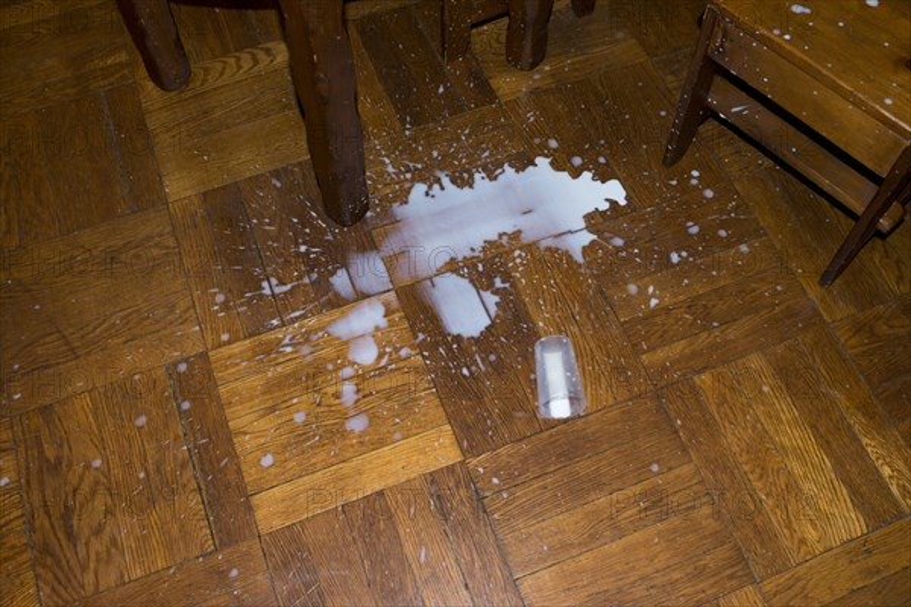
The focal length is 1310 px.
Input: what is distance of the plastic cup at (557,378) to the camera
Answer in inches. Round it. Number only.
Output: 64
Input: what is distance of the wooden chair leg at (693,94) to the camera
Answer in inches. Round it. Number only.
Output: 66
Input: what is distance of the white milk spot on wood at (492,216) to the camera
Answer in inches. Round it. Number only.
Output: 69
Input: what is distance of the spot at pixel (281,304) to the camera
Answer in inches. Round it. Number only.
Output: 67
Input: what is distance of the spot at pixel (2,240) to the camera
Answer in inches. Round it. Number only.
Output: 69
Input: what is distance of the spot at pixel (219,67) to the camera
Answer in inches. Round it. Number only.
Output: 74
